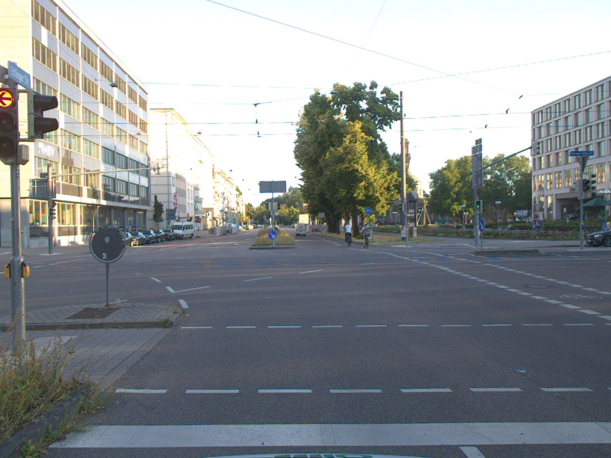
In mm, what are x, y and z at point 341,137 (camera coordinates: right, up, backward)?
(3907, 9558, -67997)

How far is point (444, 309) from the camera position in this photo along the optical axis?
11.9 m

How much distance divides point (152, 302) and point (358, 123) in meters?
49.2

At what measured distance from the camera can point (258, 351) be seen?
7.89m

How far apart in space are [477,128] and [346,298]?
15441 mm

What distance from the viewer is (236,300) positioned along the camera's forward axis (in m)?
13.0

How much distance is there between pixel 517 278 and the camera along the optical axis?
17.3m

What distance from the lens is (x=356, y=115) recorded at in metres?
67.9

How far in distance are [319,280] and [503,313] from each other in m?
6.87

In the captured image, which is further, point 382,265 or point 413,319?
point 382,265

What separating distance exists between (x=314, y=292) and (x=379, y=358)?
735 cm

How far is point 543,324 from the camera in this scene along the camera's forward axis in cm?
1014

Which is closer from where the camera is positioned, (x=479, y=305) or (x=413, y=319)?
(x=413, y=319)

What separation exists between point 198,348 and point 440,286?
30.2ft

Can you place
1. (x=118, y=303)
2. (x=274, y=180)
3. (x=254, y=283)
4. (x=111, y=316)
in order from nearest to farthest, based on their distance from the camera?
1. (x=111, y=316)
2. (x=118, y=303)
3. (x=254, y=283)
4. (x=274, y=180)

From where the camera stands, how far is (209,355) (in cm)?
765

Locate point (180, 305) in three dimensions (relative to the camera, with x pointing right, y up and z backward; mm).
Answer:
(-2535, -1477, -12493)

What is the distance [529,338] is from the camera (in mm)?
8850

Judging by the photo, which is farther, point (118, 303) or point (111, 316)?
point (118, 303)

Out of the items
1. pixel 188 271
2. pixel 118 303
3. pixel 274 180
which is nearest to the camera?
pixel 118 303

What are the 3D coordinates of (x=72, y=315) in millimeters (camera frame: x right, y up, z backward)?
(-4036, -1418, -10584)

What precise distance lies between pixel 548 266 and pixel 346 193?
41295 mm

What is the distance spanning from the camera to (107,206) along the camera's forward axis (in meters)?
76.9
